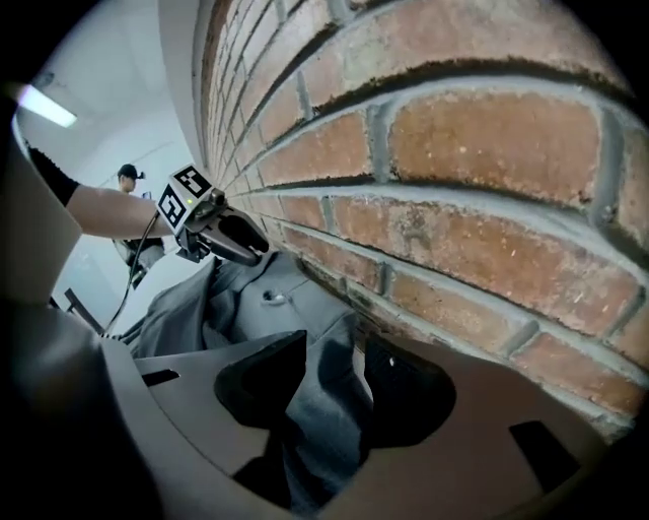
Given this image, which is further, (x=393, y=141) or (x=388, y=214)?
(x=388, y=214)

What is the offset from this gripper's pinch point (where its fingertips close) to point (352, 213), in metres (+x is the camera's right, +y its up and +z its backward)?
(0.024, 0.093, -0.024)

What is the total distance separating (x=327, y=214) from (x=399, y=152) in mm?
96

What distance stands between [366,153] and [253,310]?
8.15 inches

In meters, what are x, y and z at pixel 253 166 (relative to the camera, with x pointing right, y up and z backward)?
(-0.155, 0.182, -0.251)

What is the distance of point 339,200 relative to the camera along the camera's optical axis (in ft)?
0.438

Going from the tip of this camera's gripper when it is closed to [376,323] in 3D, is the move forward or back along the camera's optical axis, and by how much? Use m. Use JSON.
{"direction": "forward", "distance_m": 0.091}

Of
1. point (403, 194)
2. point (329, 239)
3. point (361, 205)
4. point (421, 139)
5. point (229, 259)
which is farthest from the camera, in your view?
point (229, 259)

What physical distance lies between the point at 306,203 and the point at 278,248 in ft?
0.816

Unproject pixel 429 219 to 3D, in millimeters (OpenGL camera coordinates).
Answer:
(58, 24, -82)

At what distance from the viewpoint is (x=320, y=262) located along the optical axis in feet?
0.761

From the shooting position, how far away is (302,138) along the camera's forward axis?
12.3 cm

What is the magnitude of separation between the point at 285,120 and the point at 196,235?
7.97 inches

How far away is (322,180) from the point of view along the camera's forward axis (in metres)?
0.135

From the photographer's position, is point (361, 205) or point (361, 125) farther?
point (361, 205)

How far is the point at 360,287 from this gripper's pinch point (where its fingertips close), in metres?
0.088

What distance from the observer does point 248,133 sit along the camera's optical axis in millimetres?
197

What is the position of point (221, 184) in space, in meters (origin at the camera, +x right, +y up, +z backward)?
(-0.743, 0.501, -0.831)

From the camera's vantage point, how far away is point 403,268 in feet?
0.385

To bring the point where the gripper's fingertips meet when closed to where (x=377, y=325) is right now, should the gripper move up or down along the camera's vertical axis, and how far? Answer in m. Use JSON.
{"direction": "down", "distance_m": 0.038}

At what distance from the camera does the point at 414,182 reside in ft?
0.255

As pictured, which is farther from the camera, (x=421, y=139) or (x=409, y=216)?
(x=409, y=216)

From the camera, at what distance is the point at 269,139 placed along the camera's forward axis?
0.163 meters

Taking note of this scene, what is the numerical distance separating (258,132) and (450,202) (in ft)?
0.842

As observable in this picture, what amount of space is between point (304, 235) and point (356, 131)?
161 mm

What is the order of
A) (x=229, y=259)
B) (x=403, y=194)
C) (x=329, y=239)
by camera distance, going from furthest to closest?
(x=229, y=259)
(x=329, y=239)
(x=403, y=194)

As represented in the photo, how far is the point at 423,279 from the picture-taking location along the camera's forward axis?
4.20 inches
